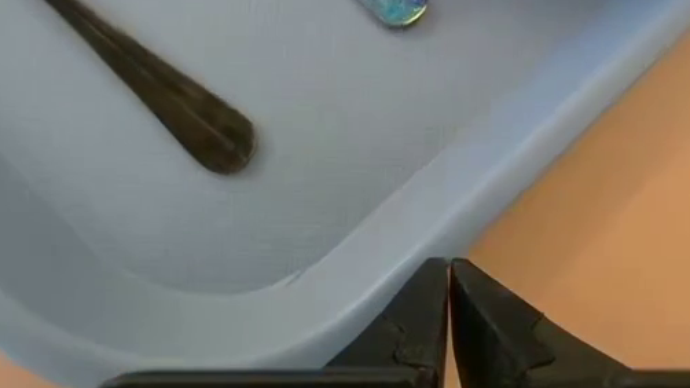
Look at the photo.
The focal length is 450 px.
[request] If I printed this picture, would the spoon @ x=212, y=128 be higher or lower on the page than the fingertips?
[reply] higher
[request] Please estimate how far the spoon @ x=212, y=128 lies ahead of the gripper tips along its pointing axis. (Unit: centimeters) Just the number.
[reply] 3.3
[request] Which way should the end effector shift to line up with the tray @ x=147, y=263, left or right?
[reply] left
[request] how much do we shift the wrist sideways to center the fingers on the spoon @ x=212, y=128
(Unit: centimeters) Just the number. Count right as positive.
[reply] -6.7
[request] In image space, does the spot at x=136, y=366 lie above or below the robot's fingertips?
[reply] below
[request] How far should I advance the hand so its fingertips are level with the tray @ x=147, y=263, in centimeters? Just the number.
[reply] 1.8
